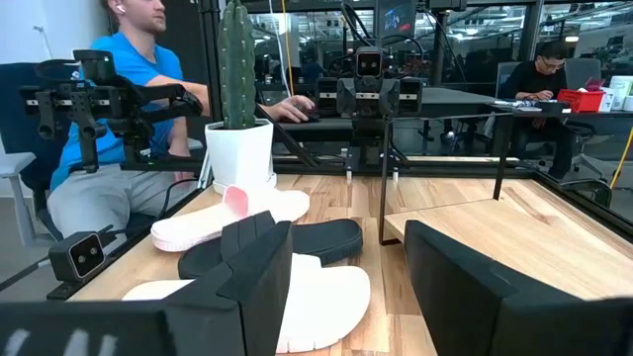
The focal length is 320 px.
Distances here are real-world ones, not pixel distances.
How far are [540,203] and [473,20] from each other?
328.2cm

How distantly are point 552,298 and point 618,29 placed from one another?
431.1 centimetres

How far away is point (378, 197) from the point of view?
641mm

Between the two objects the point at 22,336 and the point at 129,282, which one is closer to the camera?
the point at 22,336

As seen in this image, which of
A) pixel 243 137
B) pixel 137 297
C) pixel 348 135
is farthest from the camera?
pixel 348 135

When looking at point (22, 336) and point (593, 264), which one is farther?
point (593, 264)

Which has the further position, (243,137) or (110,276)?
(243,137)

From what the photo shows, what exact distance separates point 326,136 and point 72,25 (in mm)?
2379

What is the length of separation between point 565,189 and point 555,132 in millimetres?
2612

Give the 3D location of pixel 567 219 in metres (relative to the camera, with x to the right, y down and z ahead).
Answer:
(0.414, 0.068, 0.538)

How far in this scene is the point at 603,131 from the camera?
299.4cm

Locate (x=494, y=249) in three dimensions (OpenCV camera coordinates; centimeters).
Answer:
(19.8, 8.2, 36.9)

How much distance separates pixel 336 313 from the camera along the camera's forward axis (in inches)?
12.10

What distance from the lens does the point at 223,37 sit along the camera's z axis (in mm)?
574

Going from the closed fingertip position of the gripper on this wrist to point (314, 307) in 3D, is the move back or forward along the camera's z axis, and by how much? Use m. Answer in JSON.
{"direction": "forward", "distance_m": 0.182}

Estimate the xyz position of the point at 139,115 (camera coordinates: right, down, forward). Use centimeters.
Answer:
(-46.1, -16.0, 80.1)

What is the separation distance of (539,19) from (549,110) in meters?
1.563

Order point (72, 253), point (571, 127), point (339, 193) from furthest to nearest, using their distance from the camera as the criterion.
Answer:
1. point (571, 127)
2. point (339, 193)
3. point (72, 253)

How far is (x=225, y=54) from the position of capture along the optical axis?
0.581 m

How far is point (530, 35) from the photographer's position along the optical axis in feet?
10.367

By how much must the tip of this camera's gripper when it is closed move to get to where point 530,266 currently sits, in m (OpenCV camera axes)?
(0.210, 0.074, 0.228)

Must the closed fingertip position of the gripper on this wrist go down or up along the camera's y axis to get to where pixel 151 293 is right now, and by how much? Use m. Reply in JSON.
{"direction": "down", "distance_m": 0.098}

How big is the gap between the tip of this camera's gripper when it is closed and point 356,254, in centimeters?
35.3

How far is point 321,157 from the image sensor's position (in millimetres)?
851

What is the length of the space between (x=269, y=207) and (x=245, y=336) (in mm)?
450

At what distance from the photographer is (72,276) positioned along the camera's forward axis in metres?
0.376

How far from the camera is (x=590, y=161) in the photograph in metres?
3.201
